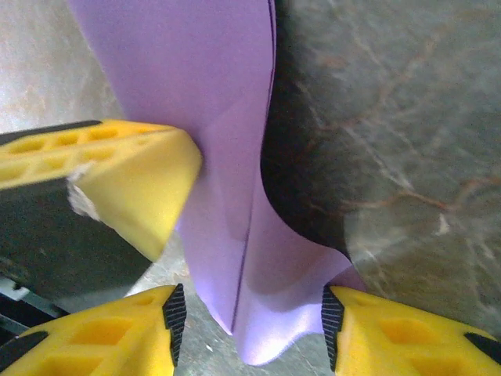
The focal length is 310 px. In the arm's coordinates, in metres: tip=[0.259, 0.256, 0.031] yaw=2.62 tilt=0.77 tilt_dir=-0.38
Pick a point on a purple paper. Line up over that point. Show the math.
Purple paper: at (189, 64)
Going straight down, the gripper lands at: (272, 285)
Offset right in the picture ~ -0.041 m
Offset up in the picture ~ 0.062 m
Picture right, in the arm's axes = (cos(yaw), sin(yaw)) = (cos(2.62), sin(2.62)) = (-0.867, 0.498)
Picture up, in the arm's axes = (-sin(yaw), cos(yaw)) = (-0.498, -0.867)
Move = offset right * picture right + offset up * picture up = -0.041 * (-0.867, 0.498) + 0.062 * (-0.498, -0.867) = (0.005, -0.074) m
New position = tip + move = (0.259, 0.256) + (0.005, -0.074) = (0.264, 0.182) m
Distance to move = sqrt(0.005**2 + (-0.074)**2) = 0.074 m
Lined up before the move (within 0.02 m)? 0.074 >= 0.02, so no
